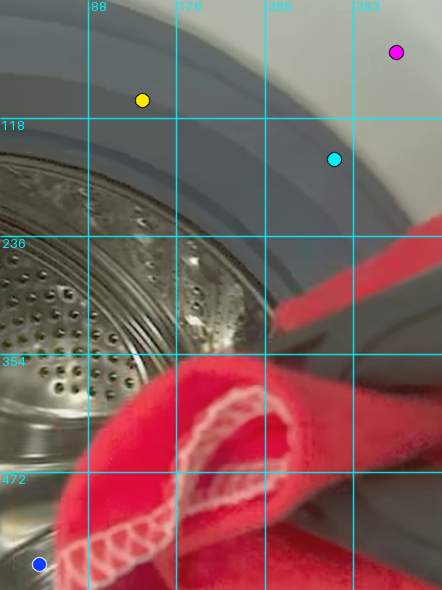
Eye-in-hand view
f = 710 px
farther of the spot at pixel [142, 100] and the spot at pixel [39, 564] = the spot at pixel [39, 564]
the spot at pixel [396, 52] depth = 29.6 cm
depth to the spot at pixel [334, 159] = 26.5 cm
